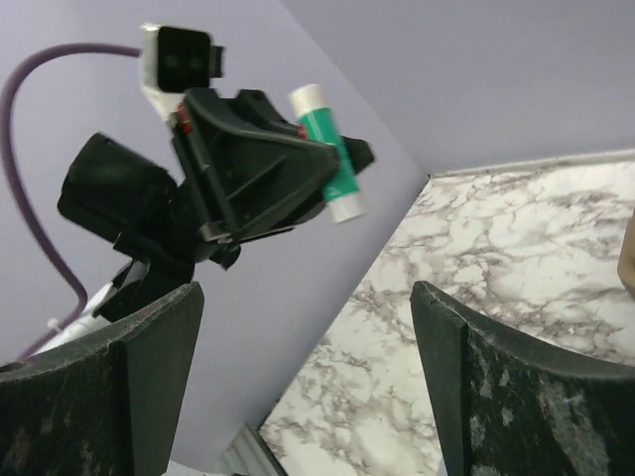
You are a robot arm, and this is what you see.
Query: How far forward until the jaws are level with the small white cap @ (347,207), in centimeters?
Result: 5.8 centimeters or so.
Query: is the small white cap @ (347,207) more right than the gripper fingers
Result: yes
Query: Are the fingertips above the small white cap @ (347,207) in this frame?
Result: No.
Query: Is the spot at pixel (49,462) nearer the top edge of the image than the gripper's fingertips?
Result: No.
